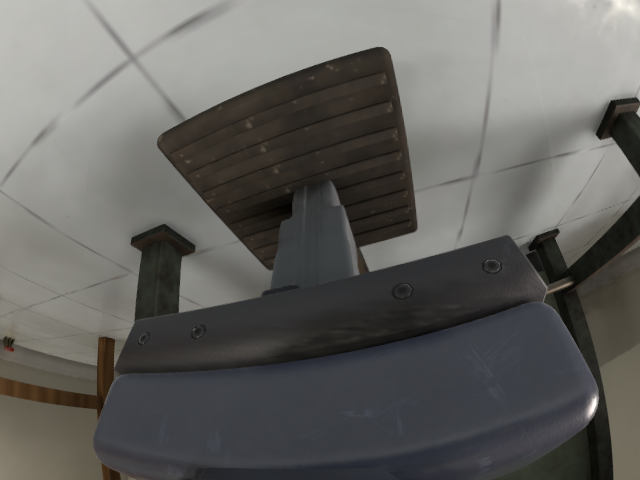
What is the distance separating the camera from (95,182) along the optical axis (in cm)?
24.3

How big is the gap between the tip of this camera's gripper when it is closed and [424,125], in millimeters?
162

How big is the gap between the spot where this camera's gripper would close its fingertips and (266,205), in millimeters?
28

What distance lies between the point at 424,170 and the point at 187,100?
0.245 metres

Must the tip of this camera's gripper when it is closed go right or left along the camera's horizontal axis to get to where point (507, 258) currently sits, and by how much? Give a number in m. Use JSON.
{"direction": "right", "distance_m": 0.042}

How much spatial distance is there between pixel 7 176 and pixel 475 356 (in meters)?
0.405

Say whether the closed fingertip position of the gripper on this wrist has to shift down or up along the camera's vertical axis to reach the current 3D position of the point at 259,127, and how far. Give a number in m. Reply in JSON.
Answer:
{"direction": "up", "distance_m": 0.027}

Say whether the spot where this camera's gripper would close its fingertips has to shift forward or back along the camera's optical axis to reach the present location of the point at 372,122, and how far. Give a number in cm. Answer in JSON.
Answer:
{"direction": "back", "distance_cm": 3.2}

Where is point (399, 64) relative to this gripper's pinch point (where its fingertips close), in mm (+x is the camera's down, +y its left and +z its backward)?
(-111, -61, -40)

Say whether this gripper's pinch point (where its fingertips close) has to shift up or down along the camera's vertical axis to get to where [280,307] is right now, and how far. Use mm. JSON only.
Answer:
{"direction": "down", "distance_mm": 37}

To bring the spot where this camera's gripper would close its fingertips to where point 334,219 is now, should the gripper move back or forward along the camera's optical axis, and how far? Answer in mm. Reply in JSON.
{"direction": "back", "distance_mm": 40}

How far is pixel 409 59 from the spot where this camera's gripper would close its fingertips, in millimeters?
138

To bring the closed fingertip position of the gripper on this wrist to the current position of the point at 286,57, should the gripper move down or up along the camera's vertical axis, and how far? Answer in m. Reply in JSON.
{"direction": "up", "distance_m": 0.106}

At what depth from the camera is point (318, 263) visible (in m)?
0.097

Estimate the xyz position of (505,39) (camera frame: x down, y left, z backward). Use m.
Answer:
(-0.160, -0.148, -0.170)

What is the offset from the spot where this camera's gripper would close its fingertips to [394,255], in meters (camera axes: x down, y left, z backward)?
(0.047, -0.126, -0.341)

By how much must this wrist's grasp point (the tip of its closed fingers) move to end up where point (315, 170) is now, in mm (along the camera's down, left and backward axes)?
(-13, 1, 12)

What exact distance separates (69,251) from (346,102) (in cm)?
44.9

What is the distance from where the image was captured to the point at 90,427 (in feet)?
4.000

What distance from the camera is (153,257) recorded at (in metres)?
0.322
